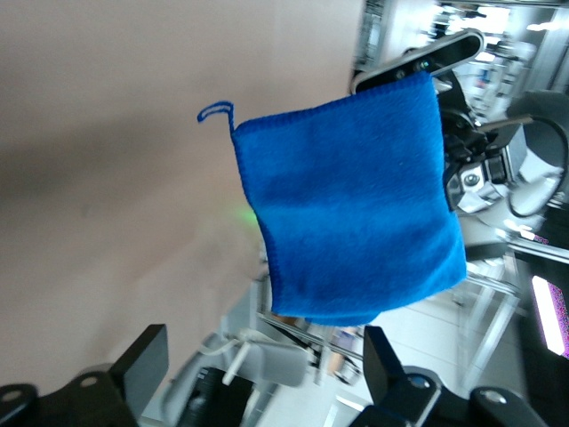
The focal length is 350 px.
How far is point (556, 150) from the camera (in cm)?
49.6
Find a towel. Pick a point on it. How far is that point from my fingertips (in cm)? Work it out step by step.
Where the fingertips would meet: pixel (265, 347), depth: about 16.4 cm
Towel: pixel (342, 173), depth: about 17.8 cm
Ahead = object depth - fingertip depth = 17.8 - 16.4 = 1.4 cm
Right of the fingertips: about 3.9 cm
Down from the fingertips: about -8.5 cm
Straight-line distance = sqrt(ahead^2 + right^2 + down^2) = sqrt(1.4^2 + 3.9^2 + (-8.5)^2) = 9.5 cm
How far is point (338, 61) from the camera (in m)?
1.325
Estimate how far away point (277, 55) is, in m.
0.879
